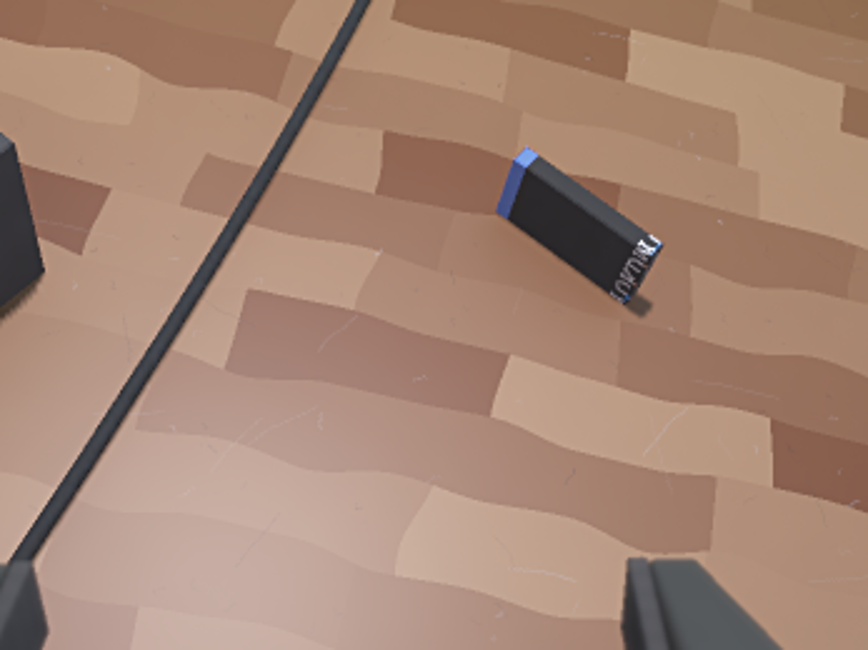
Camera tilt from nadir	32°
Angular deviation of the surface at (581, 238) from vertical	0°
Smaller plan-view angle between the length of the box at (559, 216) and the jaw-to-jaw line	38°
